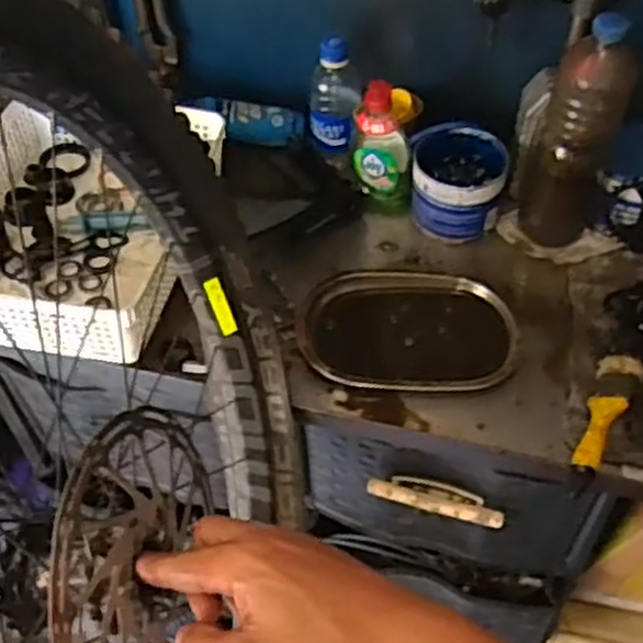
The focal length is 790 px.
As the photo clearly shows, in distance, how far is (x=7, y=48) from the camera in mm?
438

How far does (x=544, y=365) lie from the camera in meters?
0.794

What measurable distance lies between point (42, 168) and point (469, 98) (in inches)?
20.02

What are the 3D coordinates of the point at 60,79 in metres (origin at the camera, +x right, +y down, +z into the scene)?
(-0.161, -0.149, 0.488)

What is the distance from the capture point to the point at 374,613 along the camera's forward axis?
0.359 metres

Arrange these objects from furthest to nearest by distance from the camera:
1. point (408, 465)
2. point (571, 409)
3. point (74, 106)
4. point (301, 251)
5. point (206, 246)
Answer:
point (301, 251) > point (408, 465) > point (571, 409) > point (206, 246) > point (74, 106)

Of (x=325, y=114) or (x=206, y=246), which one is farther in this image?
(x=325, y=114)

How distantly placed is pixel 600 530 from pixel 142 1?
0.792 meters

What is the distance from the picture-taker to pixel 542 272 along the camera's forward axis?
89.3 cm

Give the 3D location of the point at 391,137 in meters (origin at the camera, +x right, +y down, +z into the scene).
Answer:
(0.078, -0.207, 0.883)

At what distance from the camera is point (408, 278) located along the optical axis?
82.2 centimetres

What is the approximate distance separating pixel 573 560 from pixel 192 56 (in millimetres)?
753

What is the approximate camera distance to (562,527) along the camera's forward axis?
84.3cm

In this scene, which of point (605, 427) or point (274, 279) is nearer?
point (605, 427)

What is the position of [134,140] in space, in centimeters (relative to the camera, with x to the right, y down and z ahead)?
(-13.3, -12.8, 56.2)

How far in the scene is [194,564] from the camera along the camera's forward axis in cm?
40.3

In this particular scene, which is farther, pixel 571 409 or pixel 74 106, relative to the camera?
pixel 571 409

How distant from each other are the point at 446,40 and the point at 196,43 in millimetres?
311

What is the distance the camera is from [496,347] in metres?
0.789

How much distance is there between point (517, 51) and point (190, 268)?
45.8 centimetres

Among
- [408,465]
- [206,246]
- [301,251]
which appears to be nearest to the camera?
[206,246]

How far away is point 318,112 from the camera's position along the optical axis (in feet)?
3.056

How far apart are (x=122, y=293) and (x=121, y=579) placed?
445 millimetres
